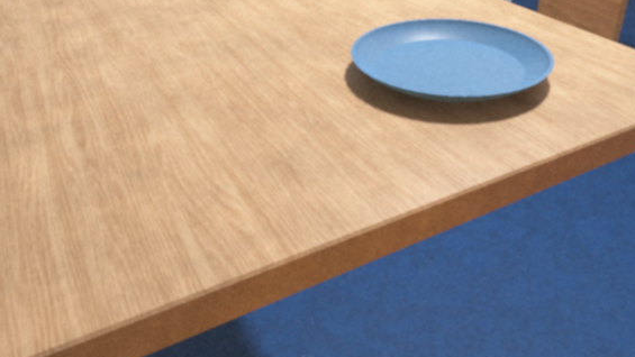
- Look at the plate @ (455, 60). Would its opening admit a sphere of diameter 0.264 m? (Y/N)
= N
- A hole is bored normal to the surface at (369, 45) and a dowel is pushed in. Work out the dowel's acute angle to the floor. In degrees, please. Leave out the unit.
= 53
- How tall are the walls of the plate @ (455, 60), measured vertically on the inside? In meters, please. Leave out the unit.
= 0.015
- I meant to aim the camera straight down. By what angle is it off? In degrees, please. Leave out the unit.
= 55
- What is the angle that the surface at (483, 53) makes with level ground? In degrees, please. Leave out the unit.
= 0
